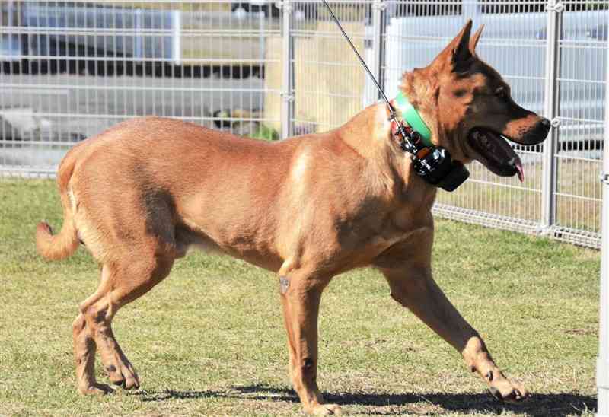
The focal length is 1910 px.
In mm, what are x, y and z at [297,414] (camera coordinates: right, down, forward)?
(-34, 971, 8988)

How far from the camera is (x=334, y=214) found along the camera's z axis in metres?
8.75

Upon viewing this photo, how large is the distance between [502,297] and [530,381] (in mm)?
3481

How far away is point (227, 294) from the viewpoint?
1364 centimetres

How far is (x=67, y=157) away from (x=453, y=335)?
2200 millimetres

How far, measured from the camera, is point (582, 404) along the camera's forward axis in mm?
9320

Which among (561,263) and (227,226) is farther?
(561,263)

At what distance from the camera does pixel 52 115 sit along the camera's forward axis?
69.9 feet

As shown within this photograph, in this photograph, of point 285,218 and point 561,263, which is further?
point 561,263

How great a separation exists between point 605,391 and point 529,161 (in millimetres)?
9129

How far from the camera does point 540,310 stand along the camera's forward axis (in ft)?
42.0

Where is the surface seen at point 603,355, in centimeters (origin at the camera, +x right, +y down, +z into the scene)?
(124, 61, 790)

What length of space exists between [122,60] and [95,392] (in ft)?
39.4

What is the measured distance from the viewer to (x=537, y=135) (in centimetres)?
857

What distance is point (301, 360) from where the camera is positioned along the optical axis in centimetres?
887

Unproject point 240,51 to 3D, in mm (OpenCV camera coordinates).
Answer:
(-714, -1744, 21142)

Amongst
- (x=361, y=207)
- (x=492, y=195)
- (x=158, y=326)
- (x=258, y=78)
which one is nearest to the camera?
(x=361, y=207)

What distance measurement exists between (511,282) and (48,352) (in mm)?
4513

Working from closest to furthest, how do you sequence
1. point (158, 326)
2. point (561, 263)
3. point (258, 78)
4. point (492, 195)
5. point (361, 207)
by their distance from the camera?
point (361, 207) < point (158, 326) < point (561, 263) < point (492, 195) < point (258, 78)

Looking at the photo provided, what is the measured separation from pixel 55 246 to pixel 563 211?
746 centimetres

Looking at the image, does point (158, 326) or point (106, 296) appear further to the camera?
point (158, 326)

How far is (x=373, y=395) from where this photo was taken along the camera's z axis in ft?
31.8

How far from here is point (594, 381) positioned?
32.8 ft
